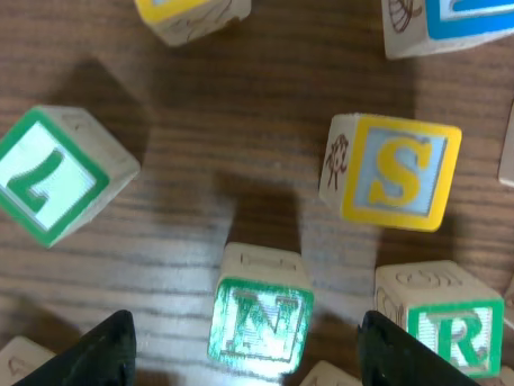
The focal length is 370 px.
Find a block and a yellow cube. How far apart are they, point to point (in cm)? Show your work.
Block: pixel (56, 169), depth ≈ 10.2 cm
Yellow cube: pixel (181, 20), depth ≈ 10.0 cm
Difference in the image plane ≈ 5.4 cm
Depth difference = 10.2 - 10.0 = 0.2 cm
Straight-line distance = √(difference in the image plane² + depth difference²) = √(5.4² + 0.2²) = 5.4 cm
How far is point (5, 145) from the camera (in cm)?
10.1
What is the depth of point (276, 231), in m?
0.137
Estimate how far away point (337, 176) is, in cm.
11.0
